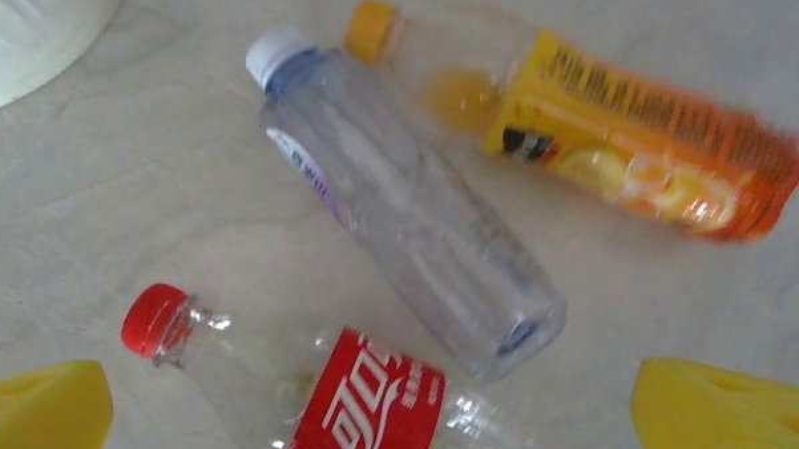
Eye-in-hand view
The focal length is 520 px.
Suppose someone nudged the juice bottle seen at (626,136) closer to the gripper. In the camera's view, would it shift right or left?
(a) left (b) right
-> a
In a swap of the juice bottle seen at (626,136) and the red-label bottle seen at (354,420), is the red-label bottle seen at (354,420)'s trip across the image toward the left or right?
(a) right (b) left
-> a
